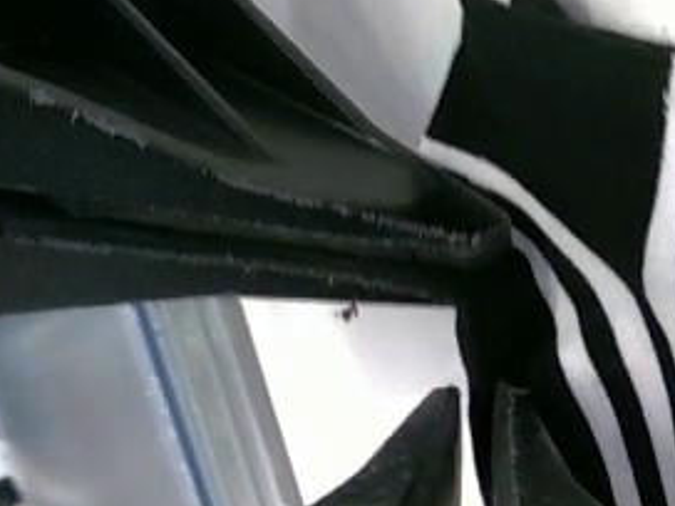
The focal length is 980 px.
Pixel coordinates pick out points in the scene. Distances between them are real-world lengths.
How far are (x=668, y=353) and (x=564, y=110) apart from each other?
0.125ft

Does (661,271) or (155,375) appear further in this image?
(155,375)

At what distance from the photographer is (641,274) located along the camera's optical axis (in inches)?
5.30

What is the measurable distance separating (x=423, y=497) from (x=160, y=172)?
5.6 centimetres

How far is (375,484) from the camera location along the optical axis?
10.9 cm

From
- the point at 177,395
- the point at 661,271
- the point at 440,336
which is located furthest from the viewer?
the point at 177,395

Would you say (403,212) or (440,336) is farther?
(440,336)

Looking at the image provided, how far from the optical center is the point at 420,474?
0.382ft

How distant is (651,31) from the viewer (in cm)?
12.9

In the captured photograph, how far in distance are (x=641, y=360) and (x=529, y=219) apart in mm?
29

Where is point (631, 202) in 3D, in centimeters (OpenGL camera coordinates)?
(4.1, 0.7, -13.3)

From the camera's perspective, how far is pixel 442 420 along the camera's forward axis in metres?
0.134

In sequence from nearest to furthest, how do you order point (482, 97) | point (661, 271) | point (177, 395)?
point (661, 271) < point (482, 97) < point (177, 395)

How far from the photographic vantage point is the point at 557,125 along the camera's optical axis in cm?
14.1

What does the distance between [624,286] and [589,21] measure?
3.9cm

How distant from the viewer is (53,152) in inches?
5.18

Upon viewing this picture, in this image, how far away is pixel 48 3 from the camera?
16.1 cm

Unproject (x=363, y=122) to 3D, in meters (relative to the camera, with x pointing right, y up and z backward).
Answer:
(0.005, 0.021, -0.164)

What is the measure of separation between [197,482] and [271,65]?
23.0cm

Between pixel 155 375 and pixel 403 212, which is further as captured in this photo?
pixel 155 375

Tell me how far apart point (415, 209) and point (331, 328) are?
0.330 ft

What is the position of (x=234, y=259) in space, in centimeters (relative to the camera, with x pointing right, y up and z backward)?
(-1.4, -0.1, -14.5)

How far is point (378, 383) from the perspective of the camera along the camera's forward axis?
0.231m
